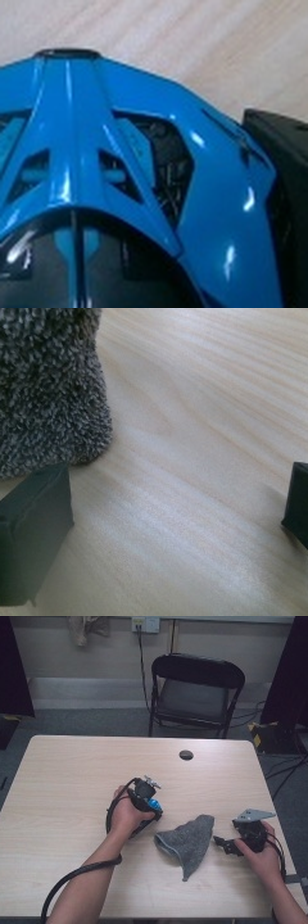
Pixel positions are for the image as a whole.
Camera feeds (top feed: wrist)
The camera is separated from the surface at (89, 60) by 82 millimeters.
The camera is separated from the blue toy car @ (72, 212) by 72 millimeters.
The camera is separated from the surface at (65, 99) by 78 millimeters.
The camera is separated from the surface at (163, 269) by 73 millimeters.
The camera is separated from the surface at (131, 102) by 81 millimeters.
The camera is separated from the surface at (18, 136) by 75 millimeters.
